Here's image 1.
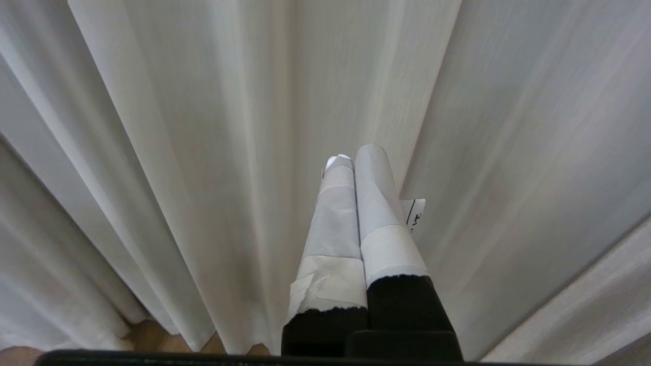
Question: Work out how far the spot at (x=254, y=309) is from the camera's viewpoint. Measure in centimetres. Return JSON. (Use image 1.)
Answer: {"estimate_cm": 79.6}

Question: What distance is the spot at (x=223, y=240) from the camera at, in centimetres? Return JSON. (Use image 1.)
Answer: {"estimate_cm": 60.7}

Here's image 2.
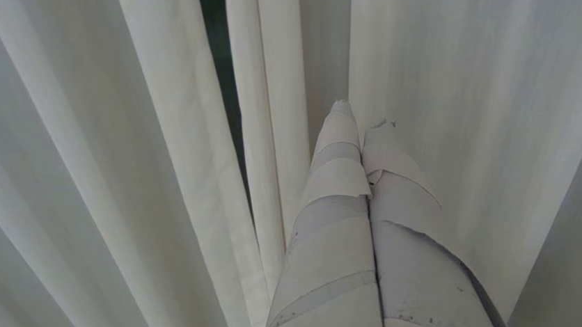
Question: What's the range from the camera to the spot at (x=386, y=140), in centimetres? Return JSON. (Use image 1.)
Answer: {"estimate_cm": 44.1}

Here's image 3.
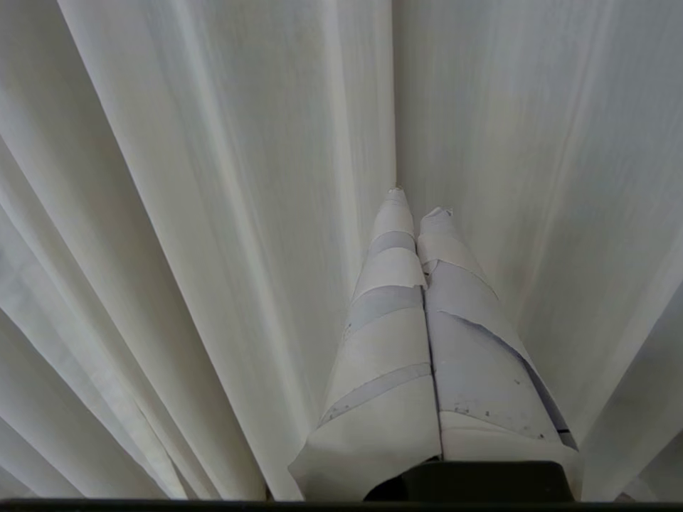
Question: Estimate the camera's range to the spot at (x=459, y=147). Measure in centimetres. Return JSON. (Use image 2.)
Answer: {"estimate_cm": 46.0}

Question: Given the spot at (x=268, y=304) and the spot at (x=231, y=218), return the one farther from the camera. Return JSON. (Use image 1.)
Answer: {"estimate": "spot at (x=268, y=304)"}

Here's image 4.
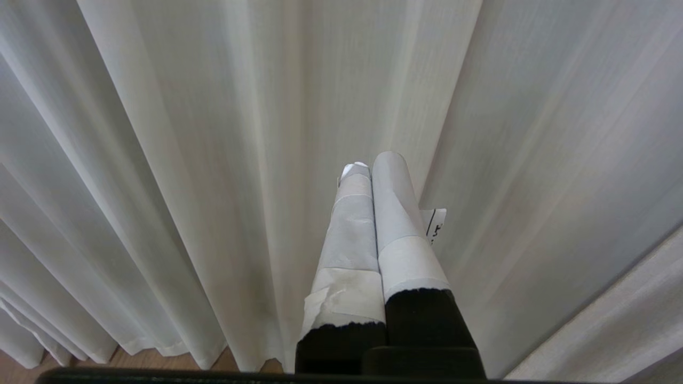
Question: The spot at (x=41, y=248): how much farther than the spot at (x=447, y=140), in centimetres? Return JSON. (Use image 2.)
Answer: {"estimate_cm": 7.6}

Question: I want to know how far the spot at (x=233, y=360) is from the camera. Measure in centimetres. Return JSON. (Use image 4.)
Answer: {"estimate_cm": 91.5}

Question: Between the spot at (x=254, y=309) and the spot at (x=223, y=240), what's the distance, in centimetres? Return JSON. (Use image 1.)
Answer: {"estimate_cm": 27.6}

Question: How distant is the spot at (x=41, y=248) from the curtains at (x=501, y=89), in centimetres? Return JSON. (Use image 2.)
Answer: {"estimate_cm": 52.6}

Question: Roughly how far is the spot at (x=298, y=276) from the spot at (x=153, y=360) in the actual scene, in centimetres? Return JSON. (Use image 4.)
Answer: {"estimate_cm": 68.4}

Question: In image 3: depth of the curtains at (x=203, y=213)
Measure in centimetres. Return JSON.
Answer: {"estimate_cm": 44.6}

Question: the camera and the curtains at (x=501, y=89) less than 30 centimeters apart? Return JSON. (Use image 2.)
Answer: {"estimate": false}

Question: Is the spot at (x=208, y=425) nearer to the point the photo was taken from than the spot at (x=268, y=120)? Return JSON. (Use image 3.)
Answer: {"estimate": false}

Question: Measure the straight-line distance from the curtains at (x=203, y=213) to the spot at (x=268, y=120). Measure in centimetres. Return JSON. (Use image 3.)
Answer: {"estimate_cm": 11.8}

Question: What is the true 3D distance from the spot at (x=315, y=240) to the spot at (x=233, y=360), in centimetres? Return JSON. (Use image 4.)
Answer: {"estimate_cm": 55.6}

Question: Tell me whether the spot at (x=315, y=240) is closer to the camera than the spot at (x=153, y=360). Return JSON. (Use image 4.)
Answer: {"estimate": true}

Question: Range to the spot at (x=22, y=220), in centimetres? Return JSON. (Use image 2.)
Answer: {"estimate_cm": 50.9}

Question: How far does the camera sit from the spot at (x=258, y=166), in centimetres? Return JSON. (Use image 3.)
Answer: {"estimate_cm": 40.9}

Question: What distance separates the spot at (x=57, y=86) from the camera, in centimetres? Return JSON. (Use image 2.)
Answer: {"estimate_cm": 39.5}

